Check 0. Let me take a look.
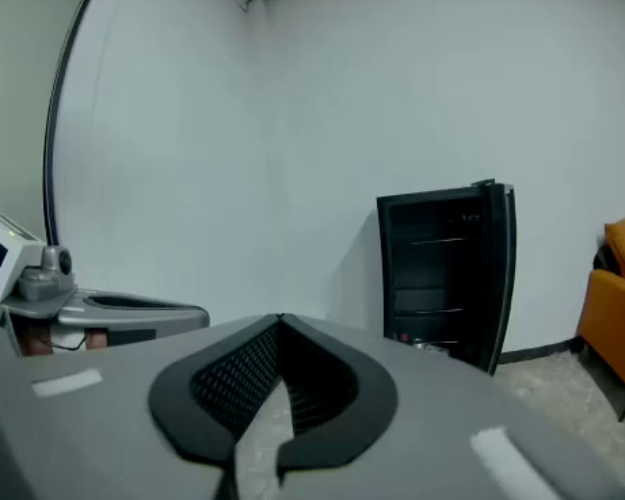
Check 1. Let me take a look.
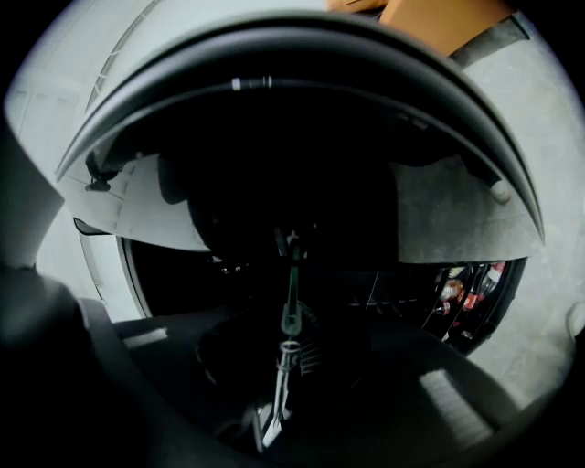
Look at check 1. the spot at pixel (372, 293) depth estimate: 0.418 m
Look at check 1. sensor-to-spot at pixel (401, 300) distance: 0.411 m
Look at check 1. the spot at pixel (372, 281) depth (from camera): 0.417 m
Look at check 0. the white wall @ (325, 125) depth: 0.984 m
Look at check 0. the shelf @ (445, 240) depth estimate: 0.856 m
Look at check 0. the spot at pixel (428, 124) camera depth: 0.829 m
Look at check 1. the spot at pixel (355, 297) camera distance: 0.422 m
